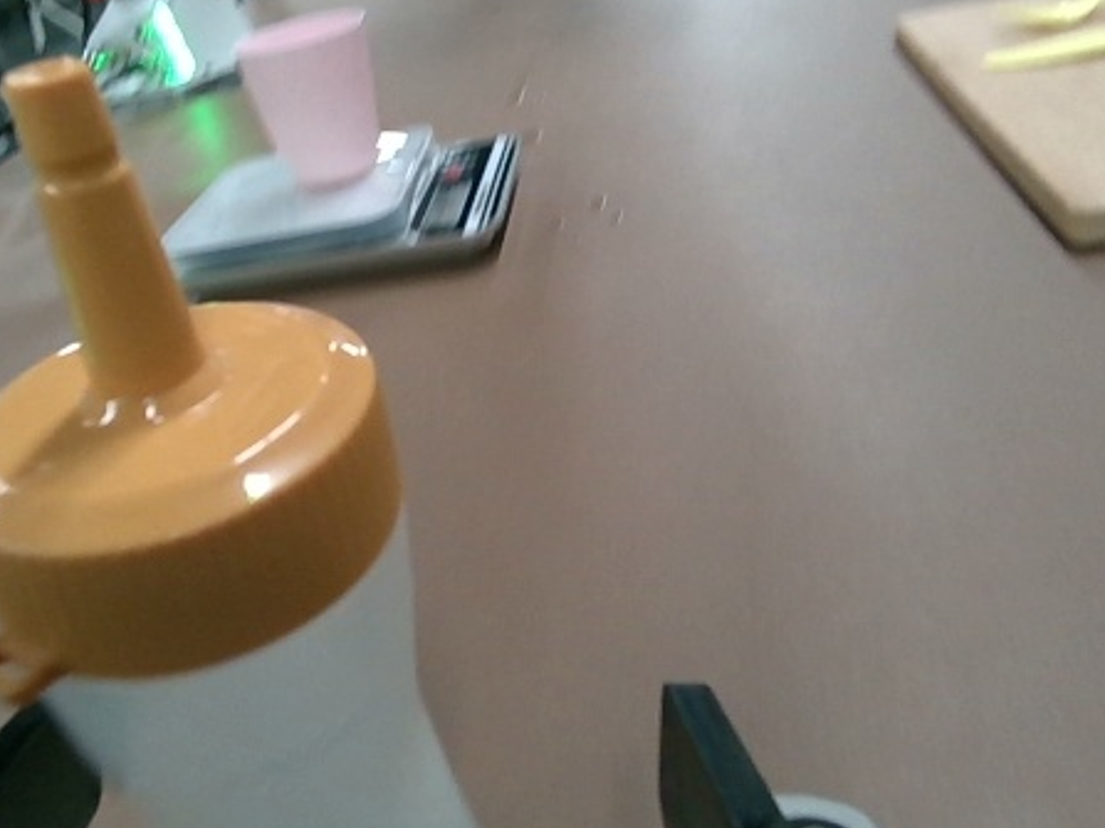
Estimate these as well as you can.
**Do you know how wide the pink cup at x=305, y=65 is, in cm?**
Maybe 7 cm.

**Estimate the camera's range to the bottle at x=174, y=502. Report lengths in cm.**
It's about 9 cm away.

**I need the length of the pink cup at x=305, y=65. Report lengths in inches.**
Best guess, 4 in.

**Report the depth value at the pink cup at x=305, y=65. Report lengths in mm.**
510 mm, roughly.

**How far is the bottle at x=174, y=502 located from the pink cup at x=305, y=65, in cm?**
Around 45 cm.

